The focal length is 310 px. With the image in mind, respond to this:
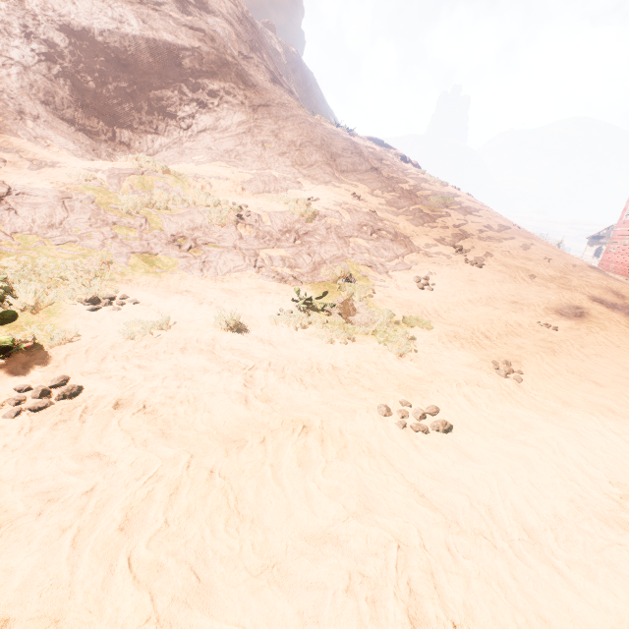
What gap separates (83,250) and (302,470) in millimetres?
6825

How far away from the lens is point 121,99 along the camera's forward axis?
13.2 m

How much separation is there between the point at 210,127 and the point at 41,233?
10.2m

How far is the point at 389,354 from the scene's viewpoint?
5.60 meters

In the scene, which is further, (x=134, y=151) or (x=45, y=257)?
(x=134, y=151)

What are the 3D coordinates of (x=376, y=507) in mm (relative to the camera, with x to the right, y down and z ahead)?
(524, 1622, 2641)

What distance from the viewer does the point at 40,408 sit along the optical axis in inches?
120

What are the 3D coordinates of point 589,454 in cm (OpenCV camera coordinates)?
(329, 168, 377)

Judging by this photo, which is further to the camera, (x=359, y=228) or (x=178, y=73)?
(x=178, y=73)

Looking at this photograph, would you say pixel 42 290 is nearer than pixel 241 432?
No

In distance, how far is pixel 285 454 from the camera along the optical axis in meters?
3.00

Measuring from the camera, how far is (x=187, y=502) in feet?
7.75

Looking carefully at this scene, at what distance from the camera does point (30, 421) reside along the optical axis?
287cm

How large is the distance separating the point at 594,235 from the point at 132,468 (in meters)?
78.3

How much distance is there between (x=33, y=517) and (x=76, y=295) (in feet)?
14.7

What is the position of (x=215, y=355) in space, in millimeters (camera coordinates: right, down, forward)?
(-1443, 596, 4594)

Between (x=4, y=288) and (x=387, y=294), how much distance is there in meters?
7.86

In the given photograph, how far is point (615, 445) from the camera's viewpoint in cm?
407

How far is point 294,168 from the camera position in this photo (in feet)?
45.0

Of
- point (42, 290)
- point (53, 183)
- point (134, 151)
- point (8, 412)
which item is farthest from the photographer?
point (134, 151)

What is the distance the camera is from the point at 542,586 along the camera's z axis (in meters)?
2.24

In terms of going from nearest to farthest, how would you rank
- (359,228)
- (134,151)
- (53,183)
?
(53,183) → (359,228) → (134,151)

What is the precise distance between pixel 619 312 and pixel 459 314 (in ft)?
16.8
